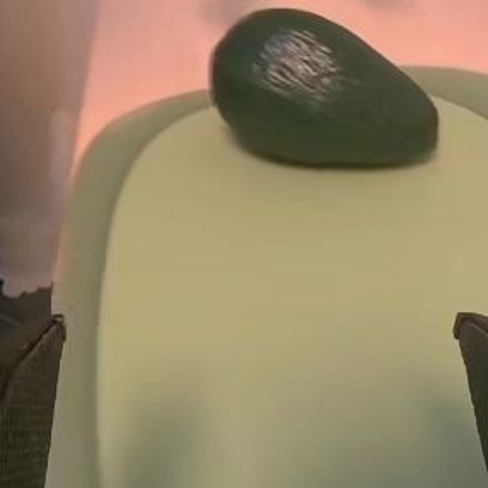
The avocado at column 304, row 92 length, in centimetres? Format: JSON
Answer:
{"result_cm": 7.8}
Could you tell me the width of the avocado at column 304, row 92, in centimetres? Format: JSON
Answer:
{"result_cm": 5.3}
